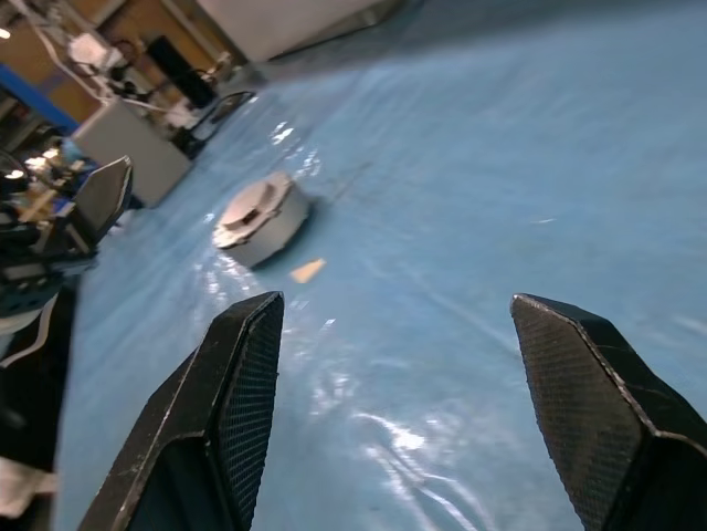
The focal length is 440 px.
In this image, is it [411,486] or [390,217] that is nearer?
[411,486]

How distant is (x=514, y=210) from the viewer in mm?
232

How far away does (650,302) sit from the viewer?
0.531 ft

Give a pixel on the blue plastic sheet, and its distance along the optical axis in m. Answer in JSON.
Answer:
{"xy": [464, 211], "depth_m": 0.255}

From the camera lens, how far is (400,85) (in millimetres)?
437

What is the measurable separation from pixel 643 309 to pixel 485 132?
170 millimetres

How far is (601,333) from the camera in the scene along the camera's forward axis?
0.243ft

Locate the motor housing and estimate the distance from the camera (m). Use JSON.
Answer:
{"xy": [262, 221], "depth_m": 0.329}

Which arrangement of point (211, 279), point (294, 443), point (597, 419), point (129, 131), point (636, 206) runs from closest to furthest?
point (597, 419), point (636, 206), point (294, 443), point (211, 279), point (129, 131)

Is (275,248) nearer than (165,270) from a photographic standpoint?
Yes

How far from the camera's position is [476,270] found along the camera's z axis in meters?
0.224

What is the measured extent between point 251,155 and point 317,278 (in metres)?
0.372

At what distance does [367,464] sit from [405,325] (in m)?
0.071

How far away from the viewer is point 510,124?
0.921 feet

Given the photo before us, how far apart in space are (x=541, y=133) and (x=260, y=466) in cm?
24.8

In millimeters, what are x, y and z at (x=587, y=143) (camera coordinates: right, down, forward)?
(128, -65, 229)

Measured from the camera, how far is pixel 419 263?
0.252 metres

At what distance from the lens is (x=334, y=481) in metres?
0.201

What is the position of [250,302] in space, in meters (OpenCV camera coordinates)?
(-0.020, 0.008, 0.090)
